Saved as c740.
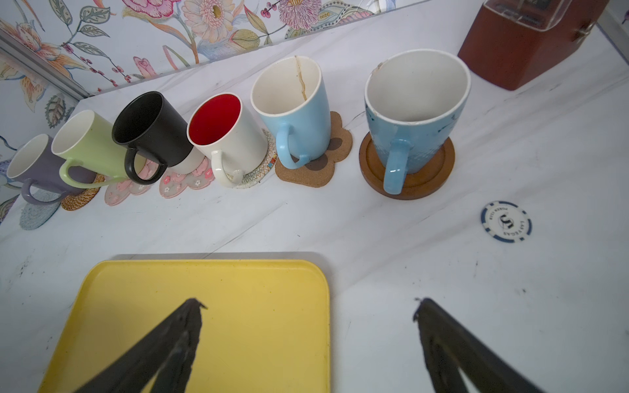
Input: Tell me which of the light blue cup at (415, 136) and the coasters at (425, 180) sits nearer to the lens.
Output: light blue cup
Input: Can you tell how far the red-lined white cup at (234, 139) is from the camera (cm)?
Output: 27.8
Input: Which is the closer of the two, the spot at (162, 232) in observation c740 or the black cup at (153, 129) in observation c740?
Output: black cup at (153, 129) in observation c740
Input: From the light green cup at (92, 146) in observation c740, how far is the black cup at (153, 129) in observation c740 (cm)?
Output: 13.9
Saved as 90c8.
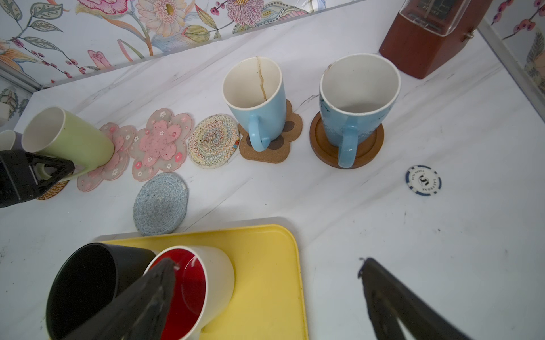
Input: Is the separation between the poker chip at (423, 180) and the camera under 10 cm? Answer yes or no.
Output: no
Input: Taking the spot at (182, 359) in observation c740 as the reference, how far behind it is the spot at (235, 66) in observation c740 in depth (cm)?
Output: 40.4
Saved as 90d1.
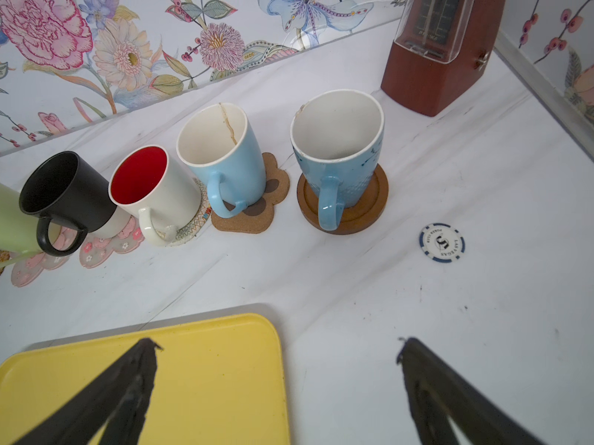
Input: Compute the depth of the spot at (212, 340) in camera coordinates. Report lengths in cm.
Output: 27.3
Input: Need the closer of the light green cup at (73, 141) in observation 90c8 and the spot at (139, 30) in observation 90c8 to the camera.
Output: light green cup at (73, 141) in observation 90c8
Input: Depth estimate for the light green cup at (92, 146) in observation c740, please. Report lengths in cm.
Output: 34.6
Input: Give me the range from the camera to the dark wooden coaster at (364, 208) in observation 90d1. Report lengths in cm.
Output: 29.5
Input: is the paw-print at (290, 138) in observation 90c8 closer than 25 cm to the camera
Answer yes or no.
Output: no
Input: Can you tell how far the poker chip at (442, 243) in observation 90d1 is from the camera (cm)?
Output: 27.3
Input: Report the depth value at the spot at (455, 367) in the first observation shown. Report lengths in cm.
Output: 7.7
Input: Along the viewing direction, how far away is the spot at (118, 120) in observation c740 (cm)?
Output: 32.6
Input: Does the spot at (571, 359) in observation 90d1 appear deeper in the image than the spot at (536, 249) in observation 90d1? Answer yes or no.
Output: no
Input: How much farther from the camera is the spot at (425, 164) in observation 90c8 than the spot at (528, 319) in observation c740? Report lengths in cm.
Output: 7.8
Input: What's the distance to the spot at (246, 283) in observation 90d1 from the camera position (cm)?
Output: 29.6
